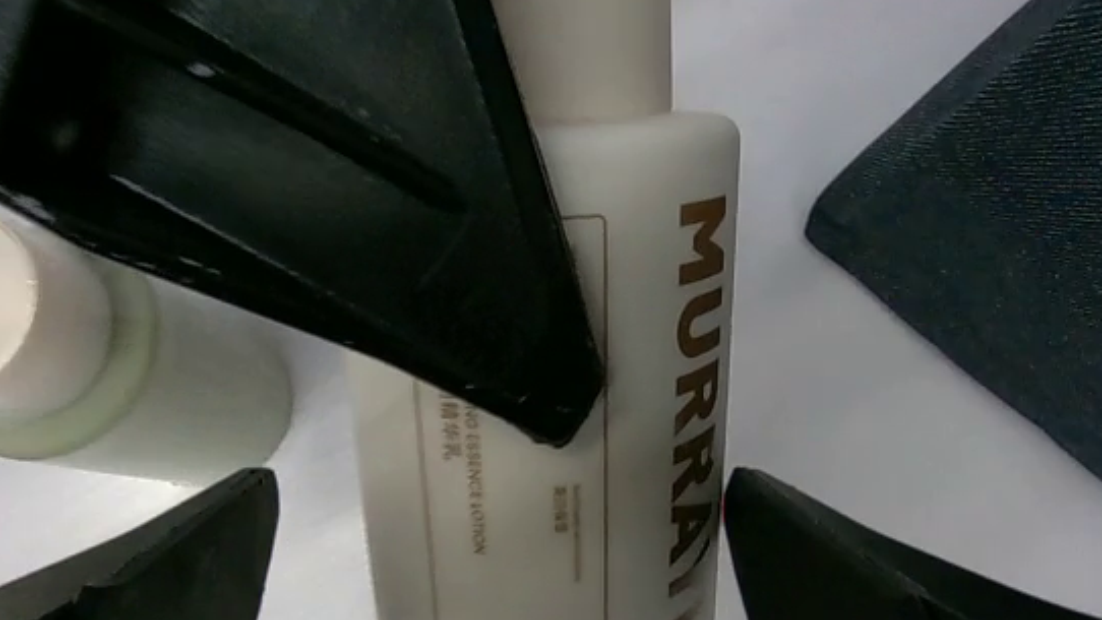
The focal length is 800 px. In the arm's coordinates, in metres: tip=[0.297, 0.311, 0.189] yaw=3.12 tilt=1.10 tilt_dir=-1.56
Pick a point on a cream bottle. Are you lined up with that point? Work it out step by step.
Cream bottle: pixel (53, 354)
Going straight down, the gripper lands at: (496, 488)
Error right in the image: about -0.113 m
Error up in the image: about 0.037 m
Image right, in the arm's axes = (cos(yaw), sin(yaw)) = (cos(3.12), sin(3.12)) = (-1.000, 0.022)
Image up, in the arm's axes = (-sin(yaw), cos(yaw)) = (-0.022, -1.000)
Move = error right * image right + error up * image up = -0.113 * (-1.000, 0.022) + 0.037 * (-0.022, -1.000) = (0.112, -0.039) m
Goal = tip + move = (0.297, 0.311) + (0.112, -0.039) = (0.409, 0.272) m
Length of the move = sqrt(0.112^2 + (-0.039)^2) = 0.119 m
Lined up (within 0.02 m)? 0.119 >= 0.02, so no
